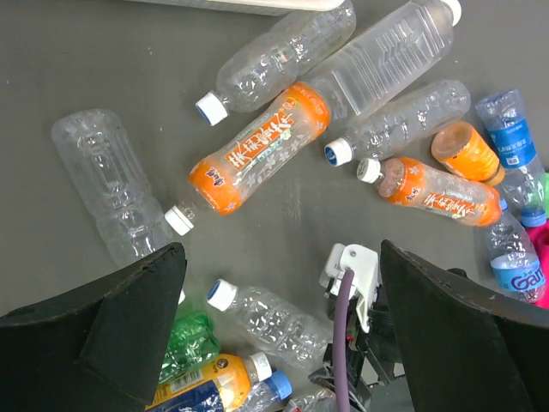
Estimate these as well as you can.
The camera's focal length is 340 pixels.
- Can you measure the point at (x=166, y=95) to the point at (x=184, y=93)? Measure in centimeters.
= 2.0
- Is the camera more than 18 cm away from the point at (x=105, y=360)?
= no
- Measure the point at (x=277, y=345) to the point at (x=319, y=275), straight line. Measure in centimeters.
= 10.6
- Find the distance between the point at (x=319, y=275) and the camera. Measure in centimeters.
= 45.4
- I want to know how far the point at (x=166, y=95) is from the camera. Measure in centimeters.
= 37.7
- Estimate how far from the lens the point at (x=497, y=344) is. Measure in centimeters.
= 6.6
